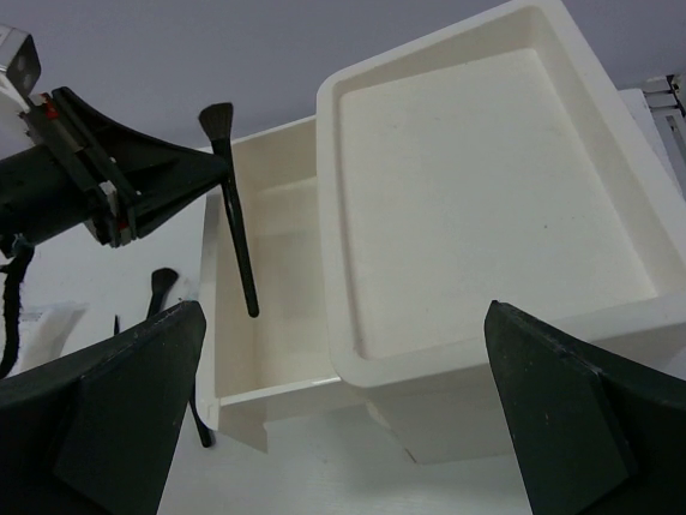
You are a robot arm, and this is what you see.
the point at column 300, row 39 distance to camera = 0.624 m
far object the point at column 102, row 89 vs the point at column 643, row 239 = the point at column 102, row 89
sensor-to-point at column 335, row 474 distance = 0.468 m
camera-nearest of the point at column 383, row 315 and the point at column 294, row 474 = the point at column 383, row 315
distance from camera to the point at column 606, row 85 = 0.282 m
